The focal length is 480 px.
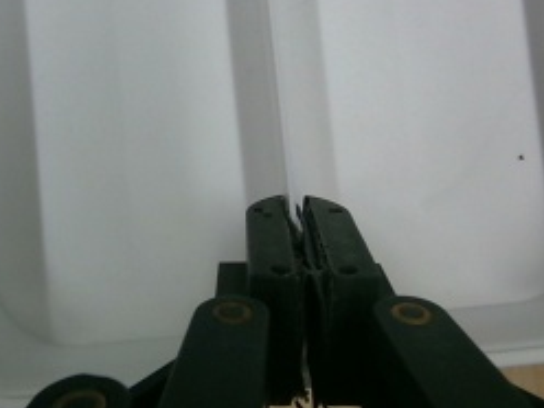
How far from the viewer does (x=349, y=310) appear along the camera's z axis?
0.079 m

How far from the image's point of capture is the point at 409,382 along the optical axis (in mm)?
61

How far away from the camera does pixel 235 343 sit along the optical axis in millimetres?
65

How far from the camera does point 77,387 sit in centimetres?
5.7

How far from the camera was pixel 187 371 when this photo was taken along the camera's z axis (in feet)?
0.194

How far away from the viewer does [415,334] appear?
0.223 ft

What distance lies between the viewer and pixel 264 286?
7.9 cm
